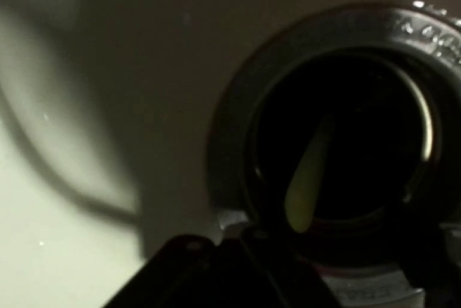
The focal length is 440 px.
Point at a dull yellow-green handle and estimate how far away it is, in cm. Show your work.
Position in the image: (306, 193)
Endpoints: (293, 230), (319, 125)
Apparent size = sqrt((319 - 293)**2 + (230 - 125)**2) = 108 px
True size ~ 4.2 cm
Depth = focal length * true size / apparent size = 440 * 4.2 / 108 = 17.1 cm
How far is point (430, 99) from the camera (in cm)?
15.9
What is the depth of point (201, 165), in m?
0.159
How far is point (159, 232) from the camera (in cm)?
16.5
